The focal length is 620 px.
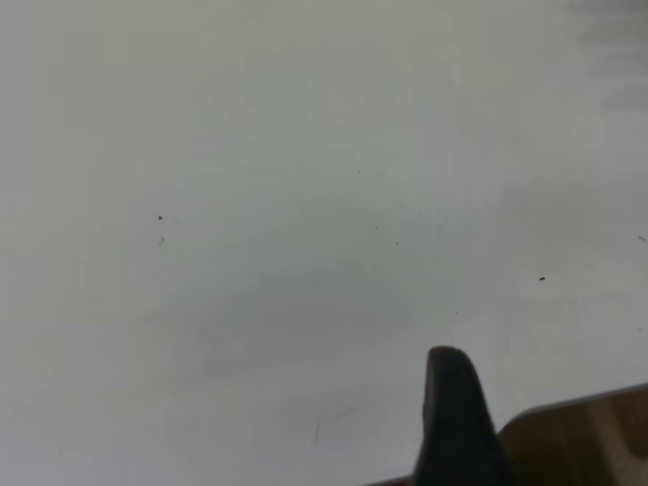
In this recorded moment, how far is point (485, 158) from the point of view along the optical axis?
1.417 feet

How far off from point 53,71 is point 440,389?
1.471 feet

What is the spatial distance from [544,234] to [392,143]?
4.76 inches

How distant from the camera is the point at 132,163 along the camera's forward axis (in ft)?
1.420

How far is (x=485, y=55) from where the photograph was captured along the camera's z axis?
0.467 m

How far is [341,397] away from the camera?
382 millimetres

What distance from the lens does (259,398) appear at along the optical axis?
1.238 feet

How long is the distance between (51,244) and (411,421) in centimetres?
25.8

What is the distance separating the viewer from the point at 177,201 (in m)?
0.419

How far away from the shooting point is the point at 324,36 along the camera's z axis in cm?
47.9

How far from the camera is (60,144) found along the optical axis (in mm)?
440

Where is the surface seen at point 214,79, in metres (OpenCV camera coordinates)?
(-0.086, -0.127, 0.462)

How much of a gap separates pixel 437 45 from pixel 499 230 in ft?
0.509

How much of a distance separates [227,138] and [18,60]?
6.67 inches

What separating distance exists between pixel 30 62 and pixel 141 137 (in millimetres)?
107

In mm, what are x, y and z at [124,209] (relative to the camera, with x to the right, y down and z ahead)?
(-138, -28, 418)

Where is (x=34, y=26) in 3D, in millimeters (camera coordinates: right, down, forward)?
(-223, -169, 472)

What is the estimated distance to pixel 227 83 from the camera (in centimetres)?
46.1
